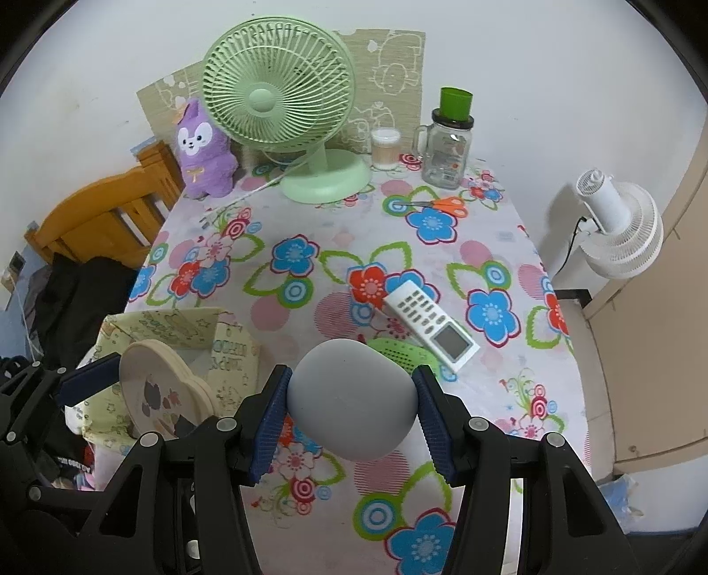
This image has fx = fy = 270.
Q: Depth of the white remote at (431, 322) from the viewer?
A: The depth is 30.0 centimeters.
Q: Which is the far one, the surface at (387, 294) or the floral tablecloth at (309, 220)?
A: That would be the floral tablecloth at (309, 220).
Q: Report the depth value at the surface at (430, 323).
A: It's 30.0 centimeters away.
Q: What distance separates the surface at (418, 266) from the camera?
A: Its depth is about 36.5 centimeters.
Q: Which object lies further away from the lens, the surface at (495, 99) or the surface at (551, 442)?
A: The surface at (495, 99) is further away.
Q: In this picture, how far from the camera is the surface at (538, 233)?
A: About 71.9 centimeters from the camera.
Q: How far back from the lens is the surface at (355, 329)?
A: Roughly 32.3 centimeters.
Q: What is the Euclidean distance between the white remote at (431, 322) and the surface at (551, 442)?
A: It comes to 24.5 centimeters.
